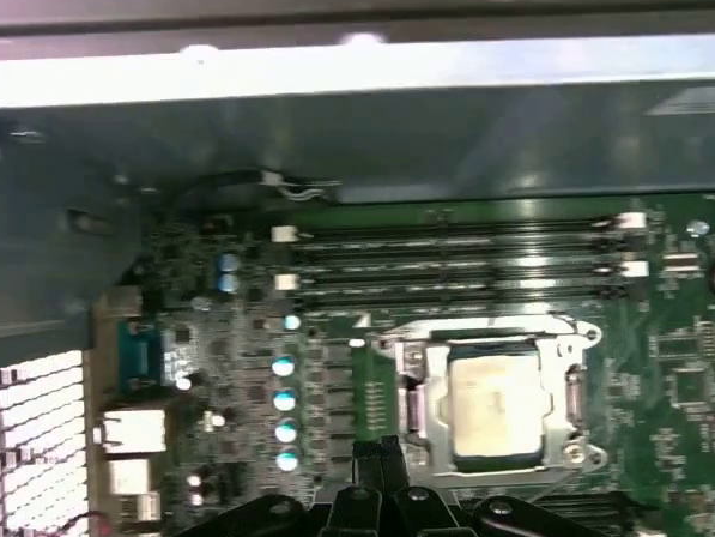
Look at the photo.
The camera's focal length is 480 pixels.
**Along the optical axis, what's the offset from the spot at pixel column 152, row 210 to the spot at pixel column 332, row 414 (cm)?**
3.7

**distance camera the spot at pixel column 29, row 517
In cm, please.**
14.3

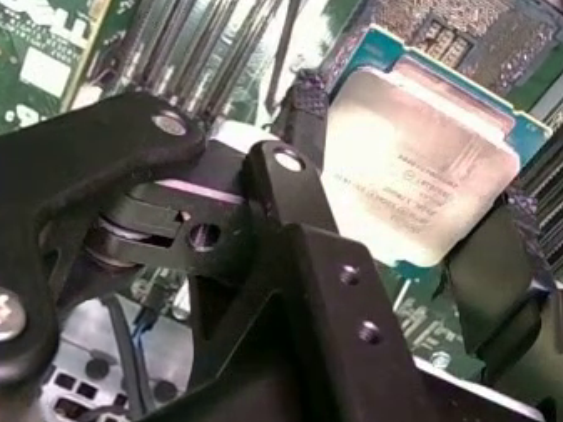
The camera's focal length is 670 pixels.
**distance camera the spot at pixel column 461, row 10
In cm, please.**
17.2

